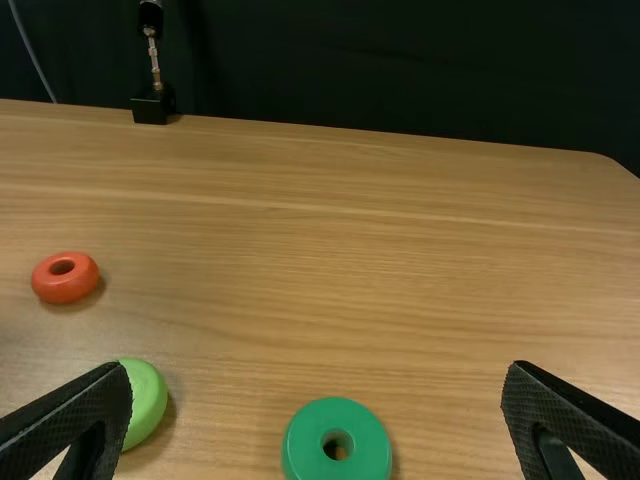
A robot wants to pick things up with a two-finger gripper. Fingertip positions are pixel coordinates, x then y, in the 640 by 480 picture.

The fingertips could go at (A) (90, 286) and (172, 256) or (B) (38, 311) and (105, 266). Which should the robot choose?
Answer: B

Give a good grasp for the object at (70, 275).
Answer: [[18, 301], [113, 268]]

